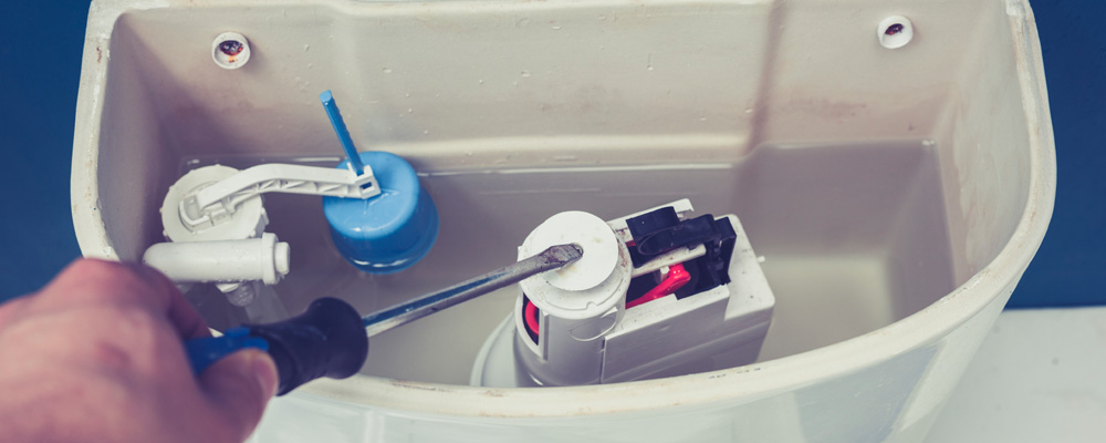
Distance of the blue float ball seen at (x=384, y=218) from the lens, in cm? 57.8 cm
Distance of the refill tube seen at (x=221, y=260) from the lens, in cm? 52.4 cm
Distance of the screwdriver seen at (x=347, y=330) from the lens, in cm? 40.1 cm
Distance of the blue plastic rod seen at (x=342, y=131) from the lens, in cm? 54.0 cm
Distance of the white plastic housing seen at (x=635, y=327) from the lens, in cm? 51.3 cm
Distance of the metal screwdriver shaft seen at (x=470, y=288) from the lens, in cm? 46.8 cm
